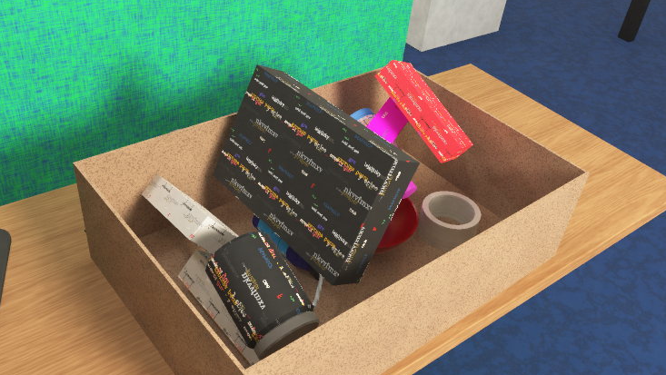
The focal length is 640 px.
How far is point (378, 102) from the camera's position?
1172 mm

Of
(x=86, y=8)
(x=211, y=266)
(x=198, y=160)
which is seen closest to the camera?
(x=211, y=266)

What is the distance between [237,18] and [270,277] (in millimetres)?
814

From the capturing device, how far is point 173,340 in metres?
0.749

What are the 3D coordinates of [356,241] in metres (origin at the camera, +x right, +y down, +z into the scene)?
(0.029, 0.066, 0.779)

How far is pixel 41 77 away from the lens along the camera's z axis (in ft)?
3.882

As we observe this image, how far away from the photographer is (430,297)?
79.1cm

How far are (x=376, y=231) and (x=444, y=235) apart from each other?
0.232 meters

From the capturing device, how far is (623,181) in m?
1.226

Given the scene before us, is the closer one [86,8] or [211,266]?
[211,266]

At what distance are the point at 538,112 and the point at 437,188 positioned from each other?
1.361 ft

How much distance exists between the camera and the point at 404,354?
83.8cm

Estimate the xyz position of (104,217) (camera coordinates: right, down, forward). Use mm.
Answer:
(-286, 37, 803)

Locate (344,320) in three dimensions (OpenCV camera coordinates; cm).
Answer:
(1.3, 14.2, 67.6)

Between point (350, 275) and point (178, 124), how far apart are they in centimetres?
76.4

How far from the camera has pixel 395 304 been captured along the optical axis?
0.737m

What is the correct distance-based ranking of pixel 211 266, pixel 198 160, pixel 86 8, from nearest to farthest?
pixel 211 266, pixel 198 160, pixel 86 8

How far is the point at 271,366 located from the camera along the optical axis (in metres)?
0.627

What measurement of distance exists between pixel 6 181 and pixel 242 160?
0.603 meters

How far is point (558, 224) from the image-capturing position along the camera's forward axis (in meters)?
0.962

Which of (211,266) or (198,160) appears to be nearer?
(211,266)

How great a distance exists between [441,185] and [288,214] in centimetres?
39.4
